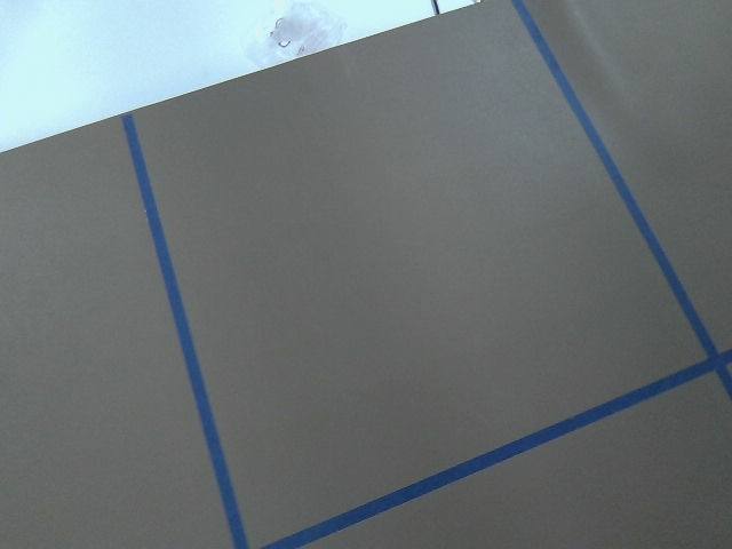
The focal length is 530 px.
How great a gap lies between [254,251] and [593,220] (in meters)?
0.298

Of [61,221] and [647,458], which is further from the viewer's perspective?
[61,221]

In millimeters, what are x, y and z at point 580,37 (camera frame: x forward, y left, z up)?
(522, -211, 236)

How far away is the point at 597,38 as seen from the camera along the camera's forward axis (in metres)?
0.521

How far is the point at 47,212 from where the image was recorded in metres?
0.469

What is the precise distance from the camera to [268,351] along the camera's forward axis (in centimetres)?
43.5

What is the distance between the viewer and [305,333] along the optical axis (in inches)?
17.31

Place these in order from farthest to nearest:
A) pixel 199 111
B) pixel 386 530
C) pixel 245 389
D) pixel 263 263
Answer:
pixel 199 111 → pixel 263 263 → pixel 245 389 → pixel 386 530

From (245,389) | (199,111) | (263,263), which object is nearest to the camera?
(245,389)

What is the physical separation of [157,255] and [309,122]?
0.182 m

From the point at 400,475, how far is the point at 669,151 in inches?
14.87

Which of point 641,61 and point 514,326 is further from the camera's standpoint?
point 641,61

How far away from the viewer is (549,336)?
0.440 meters

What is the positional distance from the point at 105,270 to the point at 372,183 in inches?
9.55

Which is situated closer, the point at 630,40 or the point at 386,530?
the point at 386,530

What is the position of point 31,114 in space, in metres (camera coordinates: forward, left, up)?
(0.518, 0.328, 0.159)

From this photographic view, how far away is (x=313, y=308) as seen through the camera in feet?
1.462

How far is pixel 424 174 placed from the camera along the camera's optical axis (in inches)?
18.91

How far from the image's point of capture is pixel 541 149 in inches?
19.21

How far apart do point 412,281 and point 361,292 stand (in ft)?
0.144

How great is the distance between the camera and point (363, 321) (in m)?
0.443

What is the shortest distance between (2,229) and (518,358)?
0.458 meters

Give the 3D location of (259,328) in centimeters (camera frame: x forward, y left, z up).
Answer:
(44.1, 8.9, -4.3)
